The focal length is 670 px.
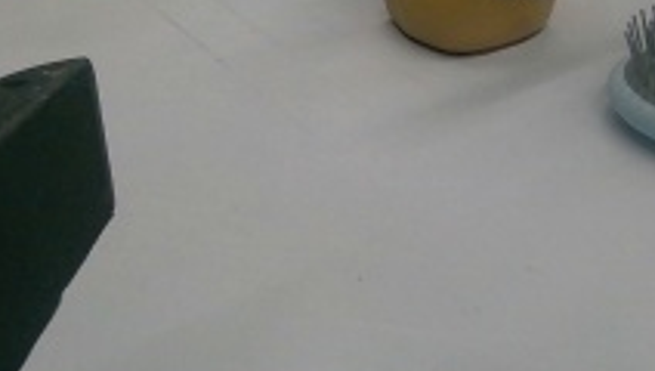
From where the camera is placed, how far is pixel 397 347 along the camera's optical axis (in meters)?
0.175

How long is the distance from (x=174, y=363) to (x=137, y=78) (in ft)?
0.485

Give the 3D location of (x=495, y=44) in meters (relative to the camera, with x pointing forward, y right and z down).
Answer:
(0.298, 0.077, -0.064)

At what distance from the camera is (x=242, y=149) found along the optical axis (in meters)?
0.244

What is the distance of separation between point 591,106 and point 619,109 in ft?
0.059

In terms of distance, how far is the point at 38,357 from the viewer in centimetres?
17.4

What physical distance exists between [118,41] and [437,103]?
0.150m

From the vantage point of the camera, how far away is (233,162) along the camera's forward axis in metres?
0.238

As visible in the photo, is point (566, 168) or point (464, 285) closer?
point (464, 285)

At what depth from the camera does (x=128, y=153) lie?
9.55 inches

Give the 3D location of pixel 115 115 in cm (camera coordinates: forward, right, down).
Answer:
(26.1, -8.0, -2.7)

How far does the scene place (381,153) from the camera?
24.3cm

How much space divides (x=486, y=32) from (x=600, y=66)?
2.17 inches

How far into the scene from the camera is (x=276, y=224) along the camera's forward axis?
0.696 feet

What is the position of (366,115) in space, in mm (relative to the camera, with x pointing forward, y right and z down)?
(261, 15, -27)

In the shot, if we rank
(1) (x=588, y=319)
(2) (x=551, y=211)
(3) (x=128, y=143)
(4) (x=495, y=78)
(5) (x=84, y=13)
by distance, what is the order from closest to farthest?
(1) (x=588, y=319), (2) (x=551, y=211), (3) (x=128, y=143), (4) (x=495, y=78), (5) (x=84, y=13)

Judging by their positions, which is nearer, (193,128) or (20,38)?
(193,128)

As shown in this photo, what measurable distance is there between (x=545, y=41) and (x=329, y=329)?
20.0 centimetres

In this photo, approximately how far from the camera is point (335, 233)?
0.209 meters

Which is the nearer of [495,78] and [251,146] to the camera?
[251,146]

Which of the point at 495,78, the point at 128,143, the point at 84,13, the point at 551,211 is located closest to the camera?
the point at 551,211

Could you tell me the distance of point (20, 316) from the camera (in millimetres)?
78
